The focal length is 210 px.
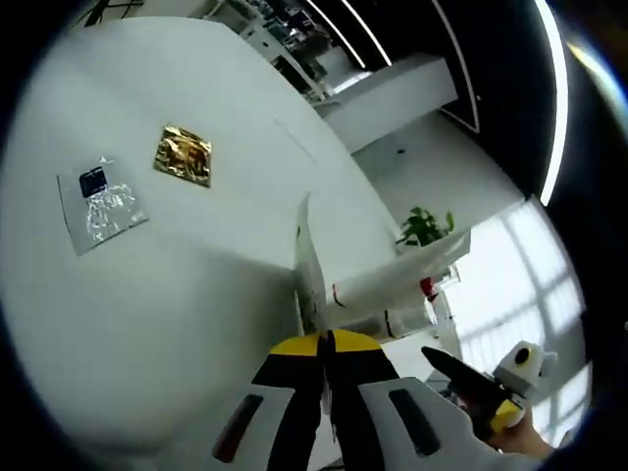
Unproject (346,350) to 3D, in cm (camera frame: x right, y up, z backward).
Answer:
(1.2, -5.0, -7.9)

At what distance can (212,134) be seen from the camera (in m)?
0.210

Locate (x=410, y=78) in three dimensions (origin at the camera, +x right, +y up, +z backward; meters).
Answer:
(1.237, 2.108, -2.016)

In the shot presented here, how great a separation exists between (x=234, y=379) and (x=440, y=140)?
3816mm

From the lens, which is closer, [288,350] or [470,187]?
[288,350]

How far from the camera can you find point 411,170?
291.8 cm

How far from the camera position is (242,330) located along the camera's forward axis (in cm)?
14.4

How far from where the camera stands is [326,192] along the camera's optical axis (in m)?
0.462

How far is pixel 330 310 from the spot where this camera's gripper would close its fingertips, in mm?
109

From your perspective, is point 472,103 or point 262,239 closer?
point 262,239

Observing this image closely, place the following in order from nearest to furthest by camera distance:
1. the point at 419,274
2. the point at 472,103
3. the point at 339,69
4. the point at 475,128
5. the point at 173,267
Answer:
the point at 173,267 → the point at 419,274 → the point at 472,103 → the point at 475,128 → the point at 339,69

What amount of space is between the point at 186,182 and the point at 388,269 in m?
0.210

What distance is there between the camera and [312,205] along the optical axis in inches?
14.36

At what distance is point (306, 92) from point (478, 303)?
3.338 metres

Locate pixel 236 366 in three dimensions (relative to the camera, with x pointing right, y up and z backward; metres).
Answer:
(-0.060, -0.096, -0.122)

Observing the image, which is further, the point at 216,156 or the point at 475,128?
the point at 475,128

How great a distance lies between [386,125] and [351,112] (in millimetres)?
568

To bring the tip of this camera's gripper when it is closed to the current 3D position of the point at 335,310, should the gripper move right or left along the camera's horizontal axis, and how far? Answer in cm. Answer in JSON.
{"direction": "right", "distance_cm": 2.1}

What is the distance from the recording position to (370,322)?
0.619 feet

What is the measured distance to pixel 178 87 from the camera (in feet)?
0.577

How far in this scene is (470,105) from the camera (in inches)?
84.22

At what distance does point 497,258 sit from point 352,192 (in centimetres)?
229.8

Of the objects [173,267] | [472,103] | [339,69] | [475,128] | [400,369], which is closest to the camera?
[173,267]

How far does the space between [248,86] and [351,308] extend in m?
0.490

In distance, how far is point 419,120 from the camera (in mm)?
3238

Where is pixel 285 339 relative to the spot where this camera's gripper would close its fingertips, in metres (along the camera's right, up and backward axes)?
(-0.029, -0.046, -0.052)

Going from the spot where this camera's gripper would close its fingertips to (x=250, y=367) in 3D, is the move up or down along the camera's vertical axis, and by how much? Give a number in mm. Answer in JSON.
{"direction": "down", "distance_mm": 51}
